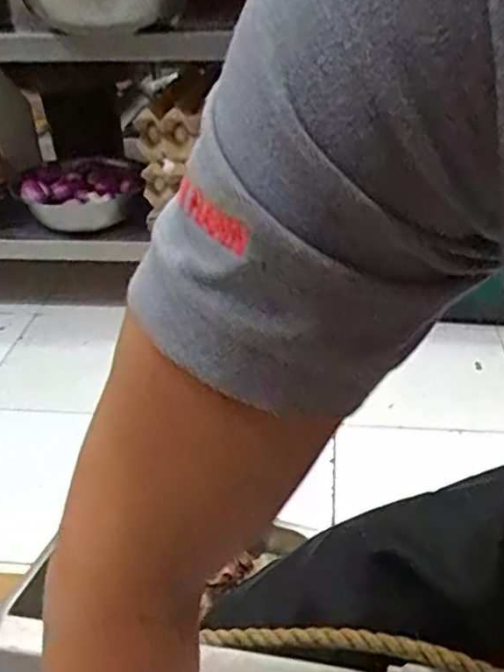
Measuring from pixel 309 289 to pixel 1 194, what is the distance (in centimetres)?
113.7

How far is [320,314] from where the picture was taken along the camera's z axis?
0.627 feet

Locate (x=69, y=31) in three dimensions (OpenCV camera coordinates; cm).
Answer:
(-27.4, -45.5, 102.3)

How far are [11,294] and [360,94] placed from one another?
1.363m

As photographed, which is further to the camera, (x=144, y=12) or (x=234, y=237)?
(x=144, y=12)

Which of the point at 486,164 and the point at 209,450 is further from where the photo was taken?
the point at 209,450

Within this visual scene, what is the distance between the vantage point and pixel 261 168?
0.180 m

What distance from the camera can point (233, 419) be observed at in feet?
0.705

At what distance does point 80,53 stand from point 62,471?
2.181 ft

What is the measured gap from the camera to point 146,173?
114.8 cm

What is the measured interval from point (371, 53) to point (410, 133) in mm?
21

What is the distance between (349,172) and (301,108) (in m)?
0.020

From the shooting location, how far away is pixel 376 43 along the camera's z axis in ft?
0.518

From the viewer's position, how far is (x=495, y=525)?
16.33 inches

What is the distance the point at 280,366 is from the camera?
20.2cm

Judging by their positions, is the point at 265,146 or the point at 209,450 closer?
the point at 265,146

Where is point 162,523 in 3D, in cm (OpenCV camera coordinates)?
(-3.3, 6.8, 23.5)

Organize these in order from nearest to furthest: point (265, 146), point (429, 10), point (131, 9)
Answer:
point (429, 10)
point (265, 146)
point (131, 9)

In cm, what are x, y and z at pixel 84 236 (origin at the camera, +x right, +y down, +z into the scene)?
(-30.5, -17.9, 121.0)

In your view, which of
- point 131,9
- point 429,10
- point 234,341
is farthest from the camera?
point 131,9

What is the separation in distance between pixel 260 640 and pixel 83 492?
0.176m

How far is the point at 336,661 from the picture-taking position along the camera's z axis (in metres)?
0.342

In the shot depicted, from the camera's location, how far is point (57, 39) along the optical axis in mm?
1027
